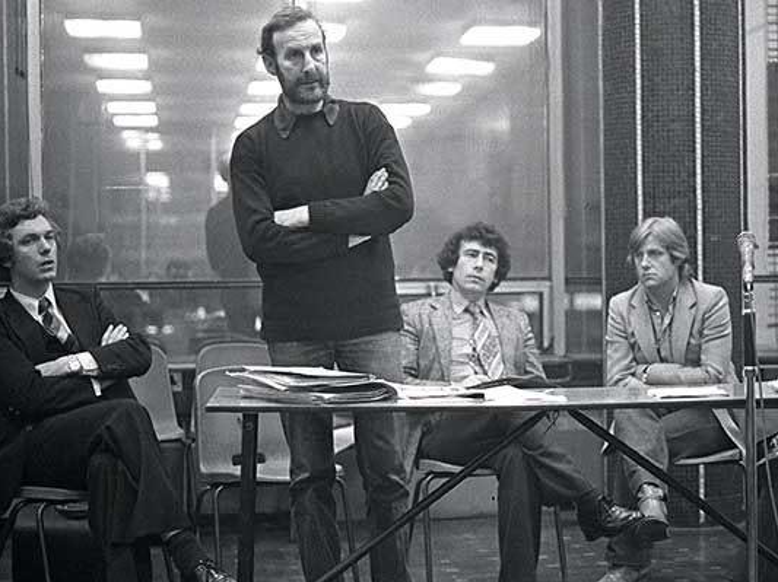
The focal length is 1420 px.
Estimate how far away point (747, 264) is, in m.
3.252
